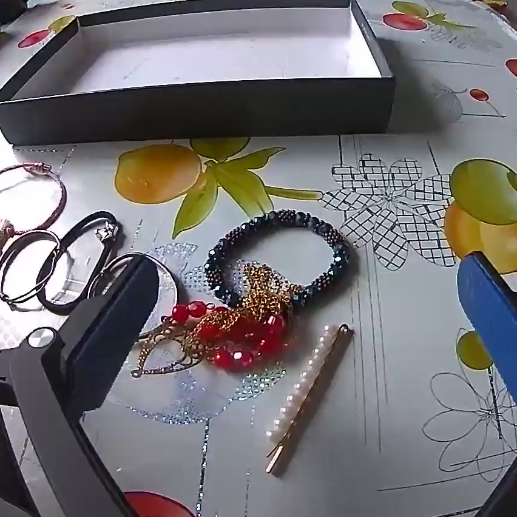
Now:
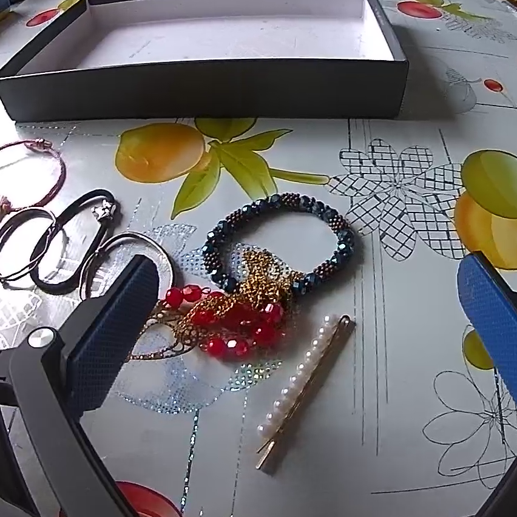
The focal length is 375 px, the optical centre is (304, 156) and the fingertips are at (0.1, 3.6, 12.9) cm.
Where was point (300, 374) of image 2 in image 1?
[303, 381]
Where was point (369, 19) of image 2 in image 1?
[356, 34]
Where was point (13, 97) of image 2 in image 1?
[9, 121]
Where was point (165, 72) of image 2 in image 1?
[159, 95]
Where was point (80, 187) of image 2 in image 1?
[81, 210]
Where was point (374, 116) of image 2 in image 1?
[363, 132]
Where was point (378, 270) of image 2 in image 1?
[373, 280]
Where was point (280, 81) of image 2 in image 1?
[270, 101]
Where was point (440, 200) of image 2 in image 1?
[430, 210]
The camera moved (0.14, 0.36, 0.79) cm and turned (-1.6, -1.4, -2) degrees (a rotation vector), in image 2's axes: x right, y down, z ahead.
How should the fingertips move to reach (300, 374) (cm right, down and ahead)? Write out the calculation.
Match in image 1: (303, 381)
Lens distortion: too large to triangulate
Estimated depth ≈ 12.0 cm
Right of the camera ≈ -0.2 cm
Down from the camera ≈ 8.0 cm
From the fingertips = (right, down, depth) − fingertips = (-0.2, 8.0, 12.0) − (0.1, 3.6, 12.9) = (-0.3, 4.4, -0.9) cm
Would the fingertips close on that exact spot? no
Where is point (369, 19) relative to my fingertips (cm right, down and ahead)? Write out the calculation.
Match in image 1: (356, 34)
Lens distortion: small
With the camera's turn undone = (356, 34) rotated by (1.6, 1.4, 2) degrees = (370, 24)
Disparity in y = 24 − 19 = 5 px, too small to triangulate
Estimated depth ≈ 30.8 cm
Right of the camera ≈ 5.7 cm
Down from the camera ≈ -12.0 cm
From the fingertips = (right, down, depth) − fingertips = (5.7, -12.0, 30.8) − (0.1, 3.6, 12.9) = (5.6, -15.6, 17.9) cm
Would the fingertips close on that exact spot? no
